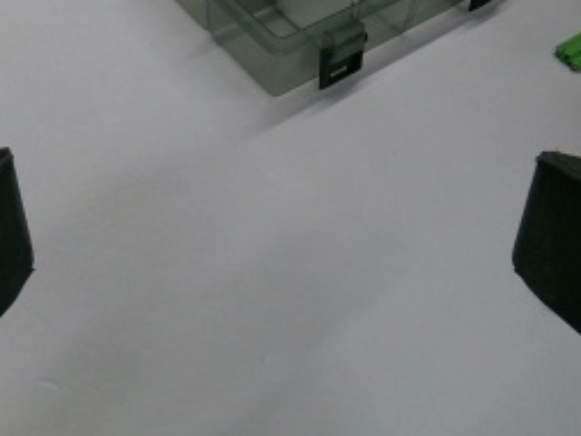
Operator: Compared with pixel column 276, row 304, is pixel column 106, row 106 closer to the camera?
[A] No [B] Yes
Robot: A
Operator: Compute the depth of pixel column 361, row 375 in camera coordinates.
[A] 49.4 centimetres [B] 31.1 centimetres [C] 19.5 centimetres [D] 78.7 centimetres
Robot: C
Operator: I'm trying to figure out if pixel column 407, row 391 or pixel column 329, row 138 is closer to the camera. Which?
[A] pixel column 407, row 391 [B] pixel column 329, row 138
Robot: A
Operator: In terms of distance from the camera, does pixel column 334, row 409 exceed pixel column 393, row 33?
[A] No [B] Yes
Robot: A
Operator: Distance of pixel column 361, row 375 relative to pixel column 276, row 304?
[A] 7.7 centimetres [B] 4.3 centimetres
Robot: B
